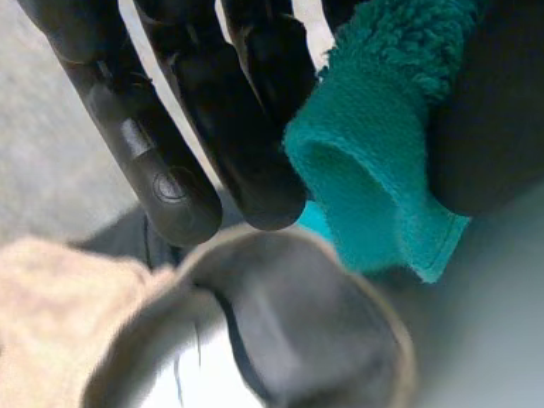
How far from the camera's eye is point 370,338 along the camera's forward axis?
0.158 meters

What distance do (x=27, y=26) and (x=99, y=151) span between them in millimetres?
130

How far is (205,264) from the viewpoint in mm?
197

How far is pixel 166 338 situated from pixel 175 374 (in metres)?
0.026

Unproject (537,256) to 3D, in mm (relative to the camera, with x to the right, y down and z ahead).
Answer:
(87, 17, 173)

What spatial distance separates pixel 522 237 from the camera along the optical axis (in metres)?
0.183

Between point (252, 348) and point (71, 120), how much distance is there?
471 millimetres

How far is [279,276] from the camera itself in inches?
7.39

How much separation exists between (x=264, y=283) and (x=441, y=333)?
0.063 meters

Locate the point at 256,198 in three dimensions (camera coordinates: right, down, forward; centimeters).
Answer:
(-0.3, -0.1, 13.0)

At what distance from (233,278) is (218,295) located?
0.58 inches

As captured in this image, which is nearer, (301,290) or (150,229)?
(301,290)

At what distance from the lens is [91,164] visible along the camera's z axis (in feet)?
1.948

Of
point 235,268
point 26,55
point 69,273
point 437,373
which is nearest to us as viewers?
point 437,373

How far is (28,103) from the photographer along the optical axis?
569 mm

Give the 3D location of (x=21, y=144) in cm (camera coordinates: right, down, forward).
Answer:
(-24.4, -5.7, 57.8)

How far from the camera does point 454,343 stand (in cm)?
17.7

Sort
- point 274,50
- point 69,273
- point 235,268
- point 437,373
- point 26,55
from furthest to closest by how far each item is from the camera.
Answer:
point 26,55, point 69,273, point 235,268, point 437,373, point 274,50

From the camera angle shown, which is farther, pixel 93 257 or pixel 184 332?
pixel 93 257

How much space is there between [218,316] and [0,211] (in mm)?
463

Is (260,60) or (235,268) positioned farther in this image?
(235,268)

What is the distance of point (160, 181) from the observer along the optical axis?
123 millimetres

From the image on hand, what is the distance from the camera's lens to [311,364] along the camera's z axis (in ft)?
0.517
